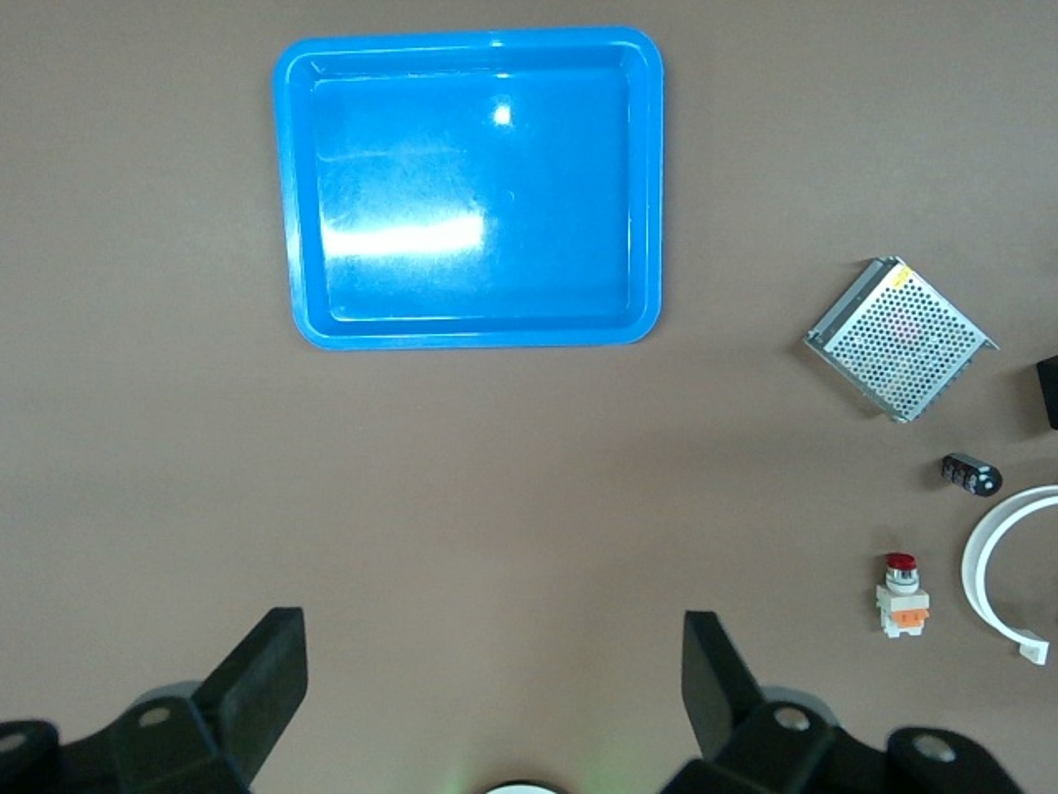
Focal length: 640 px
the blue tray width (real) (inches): 13
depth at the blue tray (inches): 23
